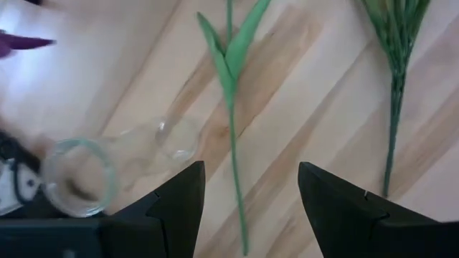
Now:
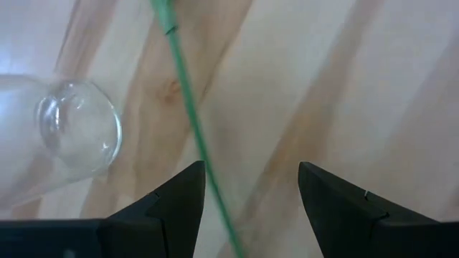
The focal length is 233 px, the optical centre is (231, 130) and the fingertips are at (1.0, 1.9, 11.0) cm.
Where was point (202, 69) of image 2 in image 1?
[242, 123]
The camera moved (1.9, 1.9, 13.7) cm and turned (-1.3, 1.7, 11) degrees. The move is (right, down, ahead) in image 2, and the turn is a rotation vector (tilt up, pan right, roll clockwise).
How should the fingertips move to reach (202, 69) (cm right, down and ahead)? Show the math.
In image 1: (242, 123)
Lens distortion: small
With the camera's turn undone = (242, 123) rotated by (1.3, -1.7, -11) degrees = (233, 116)
Shift in y = 116 - 69 = 47 px
Pixels from centre = 116 - 130 = -14 px
Depth = (focal length * move down - pixels from centre * move ahead) / shift = (233 * 1.9 - (-14) * 13.7) / 47 = (442.7 - (-191.8)) / 47 = 634.5 / 47 = 13.5 cm
Right of the camera = (x - centre x) * depth / focal length = (202 - 231) * 13.5 / 233 = -1.7 cm
Down from the camera = (y - centre y) * depth / focal length = (69 - 130) * 13.5 / 233 = -3.5 cm
From the fingertips = (right, down, depth) - fingertips = (-1.7, -3.5, 13.5) - (1.0, 1.9, 11.0) = (-2.7, -5.4, 2.5) cm
Would closing now pinch that exact spot? no
